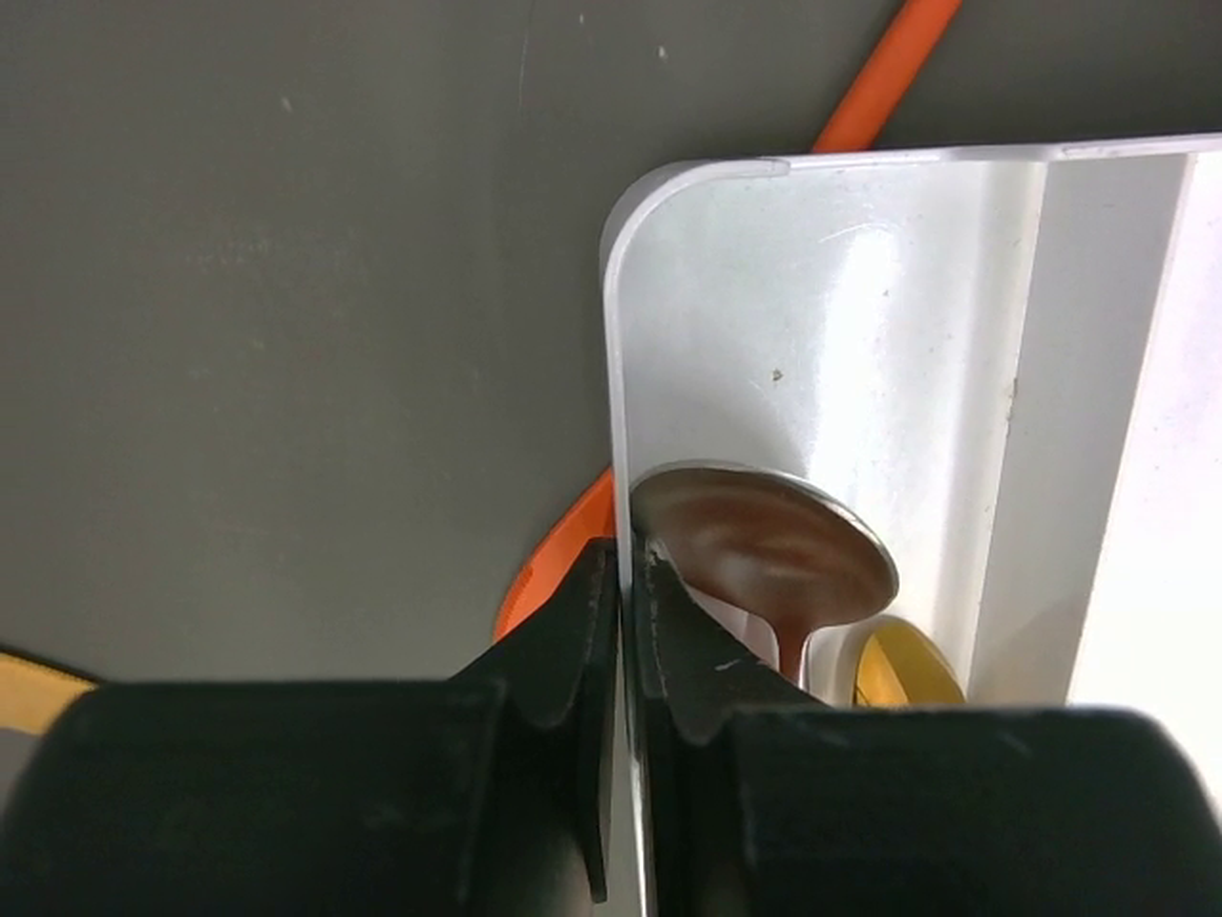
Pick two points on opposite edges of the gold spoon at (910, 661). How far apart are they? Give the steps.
True size ≈ 1.8 cm
Edge pixels: (858, 661), (946, 661)
Apparent size = 946 - 858 = 88 px
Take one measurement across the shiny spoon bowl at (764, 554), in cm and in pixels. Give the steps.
True size ≈ 4.3 cm
Edge pixels: (686, 469), (847, 623)
Apparent size = sqrt((847 - 686)^2 + (623 - 469)^2) = 223 px
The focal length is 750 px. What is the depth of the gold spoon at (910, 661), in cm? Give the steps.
Depth = focal length * true size / apparent size = 750 * 1.8 / 88 = 15.3 cm
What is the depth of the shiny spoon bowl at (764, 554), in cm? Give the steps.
Depth = focal length * true size / apparent size = 750 * 4.3 / 223 = 14.5 cm
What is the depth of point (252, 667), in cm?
16.5
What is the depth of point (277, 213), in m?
0.132
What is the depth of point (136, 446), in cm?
14.5
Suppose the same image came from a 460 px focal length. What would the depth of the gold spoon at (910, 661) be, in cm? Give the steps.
Depth = focal length * true size / apparent size = 460 * 1.8 / 88 = 9.4 cm
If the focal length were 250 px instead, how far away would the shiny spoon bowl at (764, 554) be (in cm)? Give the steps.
Depth = focal length * true size / apparent size = 250 * 4.3 / 223 = 4.8 cm
